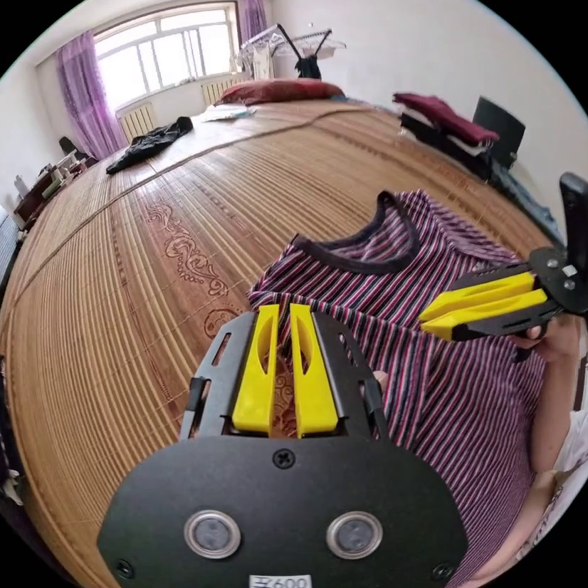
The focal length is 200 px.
### distance camera the point at [292, 142]
A: 20.4 in
B: 36.1 in
C: 64.0 in
A

### Of the point at [243, 145] and the point at [351, 445], which lies nearer to the camera?
A: the point at [243, 145]
B: the point at [351, 445]
B

### What is the depth value of the point at [332, 165]?
A: 33.8 in
B: 8.6 in
C: 17.0 in
C

### Between the point at [357, 296] and the point at [269, 151], what's closest to the camera?
A: the point at [357, 296]
B: the point at [269, 151]
A

